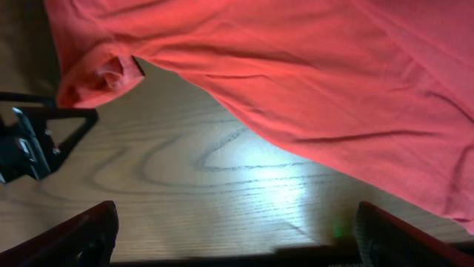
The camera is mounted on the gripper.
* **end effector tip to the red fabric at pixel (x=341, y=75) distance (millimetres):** 217
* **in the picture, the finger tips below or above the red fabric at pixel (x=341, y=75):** below
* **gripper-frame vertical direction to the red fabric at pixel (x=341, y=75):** up
